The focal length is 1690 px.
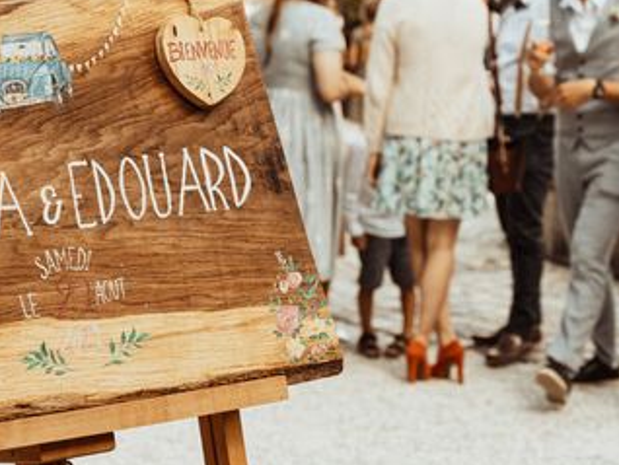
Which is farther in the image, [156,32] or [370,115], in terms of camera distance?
[370,115]

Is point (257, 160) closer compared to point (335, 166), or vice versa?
point (257, 160)

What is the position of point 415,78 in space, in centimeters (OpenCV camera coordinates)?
(45, -65, 713)

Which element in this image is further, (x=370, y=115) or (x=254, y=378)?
(x=370, y=115)

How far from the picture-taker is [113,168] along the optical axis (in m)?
2.78

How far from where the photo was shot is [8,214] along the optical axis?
105 inches

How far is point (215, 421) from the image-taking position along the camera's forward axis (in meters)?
2.96

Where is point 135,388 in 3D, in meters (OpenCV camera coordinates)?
(-0.28, 0.25, 2.72)

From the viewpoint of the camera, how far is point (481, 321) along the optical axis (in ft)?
29.4

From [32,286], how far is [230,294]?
1.17 ft

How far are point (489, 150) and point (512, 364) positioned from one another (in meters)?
0.99

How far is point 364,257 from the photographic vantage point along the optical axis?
7.81m

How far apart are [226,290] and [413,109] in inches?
172

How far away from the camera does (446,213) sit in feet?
23.4

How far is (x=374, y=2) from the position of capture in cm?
1104

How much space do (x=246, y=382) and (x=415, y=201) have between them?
14.3ft

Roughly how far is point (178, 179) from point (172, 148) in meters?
0.05

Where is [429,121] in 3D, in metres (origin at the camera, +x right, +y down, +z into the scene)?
(0.51, -0.47, 7.14)

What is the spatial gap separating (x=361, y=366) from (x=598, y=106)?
1703 millimetres

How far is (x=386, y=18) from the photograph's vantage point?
7.11m

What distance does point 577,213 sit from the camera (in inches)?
278
